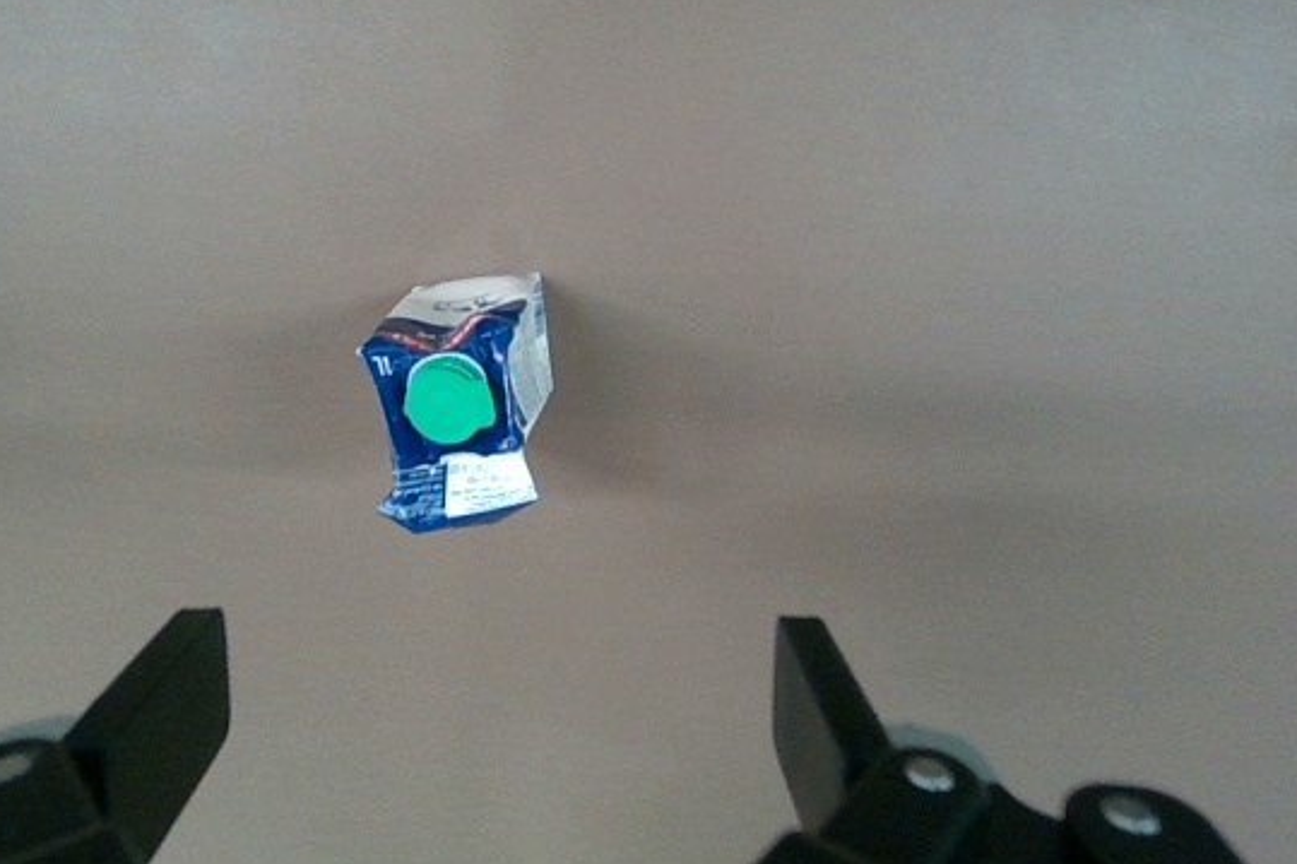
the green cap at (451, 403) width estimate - 3 cm
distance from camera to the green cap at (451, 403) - 35 cm
